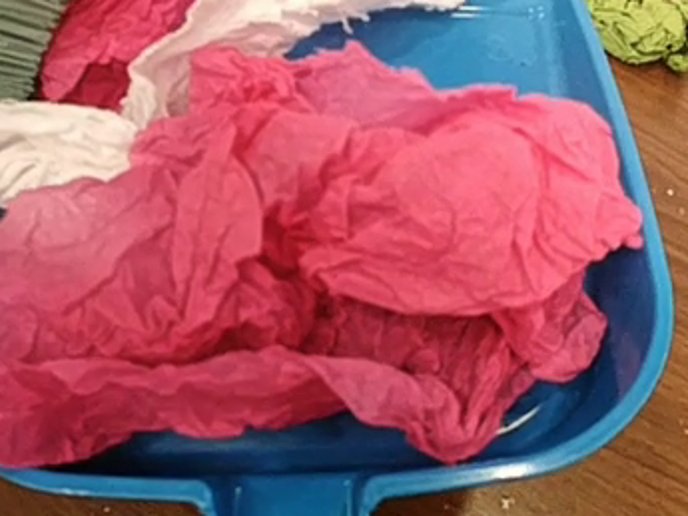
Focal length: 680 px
How far from the camera would you say pixel (84, 451) is? The depth of pixel (84, 451) is 3.1 in.
Compared to pixel (344, 483), how much farther from the lens is pixel (607, 289)? The camera's distance to pixel (607, 289) is greater than its distance to pixel (344, 483) by 0.8 in.
Estimate the distance from the camera to pixel (529, 42). Relative to the camera, pixel (529, 42) sits at a depth of 5.0 in.
Pixel (38, 307) is how far from the camera? The camera depth at pixel (38, 307) is 3.1 in.
What's the distance from my viewpoint to pixel (431, 325)? The camera sees pixel (431, 325) at a depth of 3.7 in.
